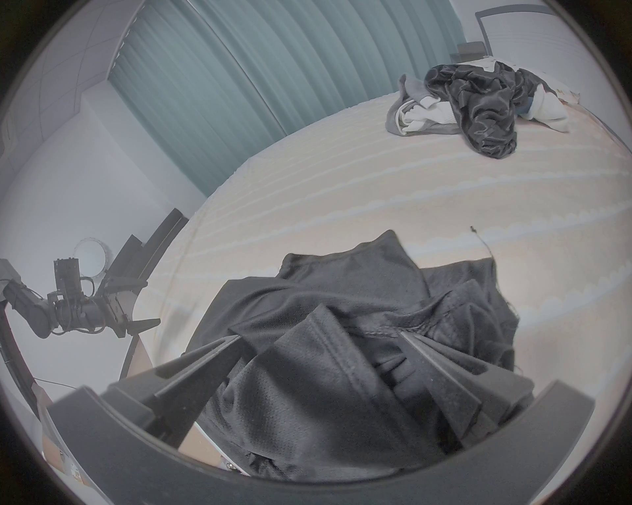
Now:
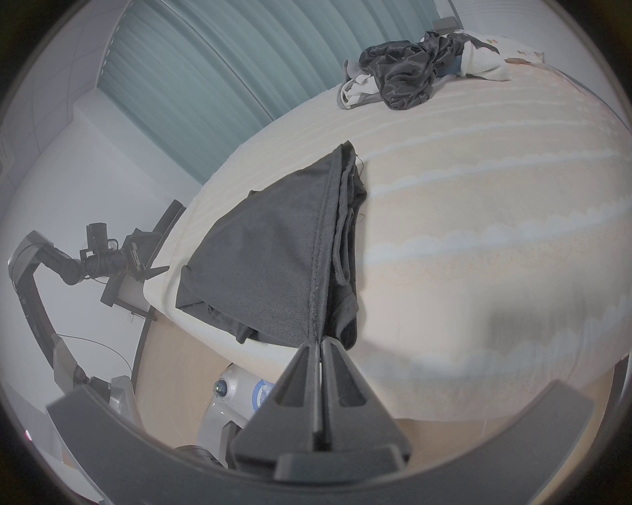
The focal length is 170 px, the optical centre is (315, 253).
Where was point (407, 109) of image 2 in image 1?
[500, 159]
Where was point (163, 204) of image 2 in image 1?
[162, 212]
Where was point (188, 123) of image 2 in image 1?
[195, 129]
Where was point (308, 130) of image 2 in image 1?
[352, 156]
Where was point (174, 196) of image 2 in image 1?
[175, 205]
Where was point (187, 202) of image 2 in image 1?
[188, 214]
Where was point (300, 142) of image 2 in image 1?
[346, 173]
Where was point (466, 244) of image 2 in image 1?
out of view
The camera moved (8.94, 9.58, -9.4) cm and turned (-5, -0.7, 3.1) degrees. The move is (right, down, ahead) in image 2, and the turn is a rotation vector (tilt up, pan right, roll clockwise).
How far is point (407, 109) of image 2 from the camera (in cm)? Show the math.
Match in image 1: (500, 159)
Lens distortion: too large to triangulate
Depth: about 22.0 cm
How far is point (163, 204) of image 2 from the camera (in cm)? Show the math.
Match in image 1: (162, 212)
Lens distortion: too large to triangulate
Depth: about 195.1 cm
